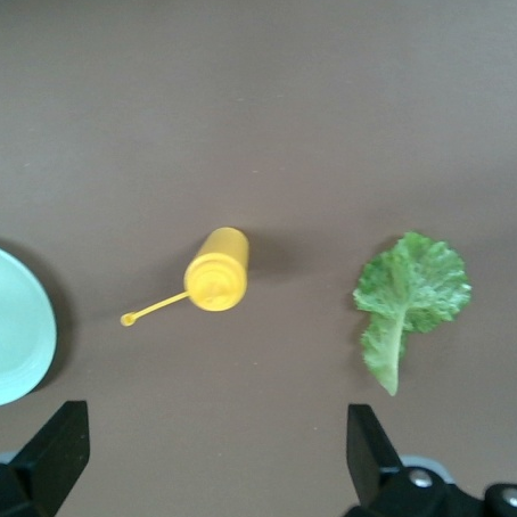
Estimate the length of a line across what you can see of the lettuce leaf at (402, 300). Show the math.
Actual span ≈ 14.4 cm
Edges: (363, 350), (447, 245)
Span in pixels = √((447 − 363)² + (350 − 245)²) = 134 px
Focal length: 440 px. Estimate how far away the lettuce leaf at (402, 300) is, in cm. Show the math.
Depth = focal length × actual span / span in pixels = 440 × 14.4 / 134 = 47.3 cm
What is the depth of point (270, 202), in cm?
47.2
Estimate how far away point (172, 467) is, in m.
0.547
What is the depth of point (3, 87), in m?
0.454
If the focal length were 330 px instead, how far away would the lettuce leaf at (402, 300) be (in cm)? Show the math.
Depth = focal length × actual span / span in pixels = 330 × 14.4 / 134 = 35.5 cm
